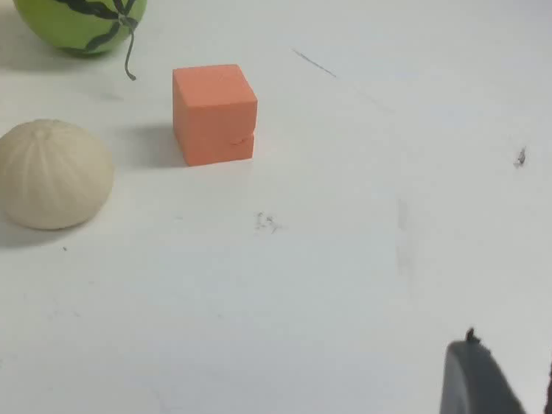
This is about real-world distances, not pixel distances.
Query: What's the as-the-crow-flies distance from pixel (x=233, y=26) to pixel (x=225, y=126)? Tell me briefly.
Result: Somewhere around 13.8 cm.
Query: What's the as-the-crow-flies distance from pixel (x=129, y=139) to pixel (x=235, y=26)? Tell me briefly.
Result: Somewhere around 13.3 cm.
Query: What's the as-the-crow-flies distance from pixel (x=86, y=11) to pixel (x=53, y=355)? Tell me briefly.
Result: Somewhere around 19.3 cm.
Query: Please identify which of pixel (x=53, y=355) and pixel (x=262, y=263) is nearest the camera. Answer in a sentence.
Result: Pixel (x=53, y=355) is closer to the camera.
